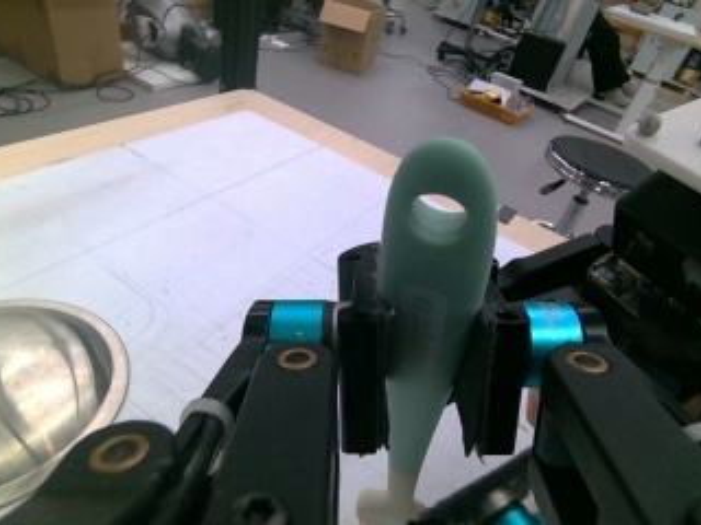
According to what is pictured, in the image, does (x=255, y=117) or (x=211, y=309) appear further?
(x=255, y=117)

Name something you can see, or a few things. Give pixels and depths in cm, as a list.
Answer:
- brush (428, 318): 8.9 cm

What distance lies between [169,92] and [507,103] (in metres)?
1.836

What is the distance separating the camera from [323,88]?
2570mm

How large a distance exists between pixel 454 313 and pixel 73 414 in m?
0.273

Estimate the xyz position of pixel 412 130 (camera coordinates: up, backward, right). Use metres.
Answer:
(0.663, -2.369, 0.314)

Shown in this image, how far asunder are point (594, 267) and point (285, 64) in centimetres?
287.8

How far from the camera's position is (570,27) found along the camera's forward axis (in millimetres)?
3034

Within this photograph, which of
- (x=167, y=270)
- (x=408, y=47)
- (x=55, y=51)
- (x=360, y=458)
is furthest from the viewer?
(x=408, y=47)

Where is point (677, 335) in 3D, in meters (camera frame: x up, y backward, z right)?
(-0.022, -0.136, 0.097)

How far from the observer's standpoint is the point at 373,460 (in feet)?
0.971

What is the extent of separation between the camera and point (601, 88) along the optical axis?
11.409 feet

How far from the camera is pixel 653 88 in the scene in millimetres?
2870

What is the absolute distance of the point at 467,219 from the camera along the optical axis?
0.265ft

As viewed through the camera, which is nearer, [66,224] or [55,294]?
[55,294]

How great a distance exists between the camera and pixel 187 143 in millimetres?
556

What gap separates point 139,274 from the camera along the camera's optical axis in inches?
14.98

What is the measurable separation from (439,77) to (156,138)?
2960 mm
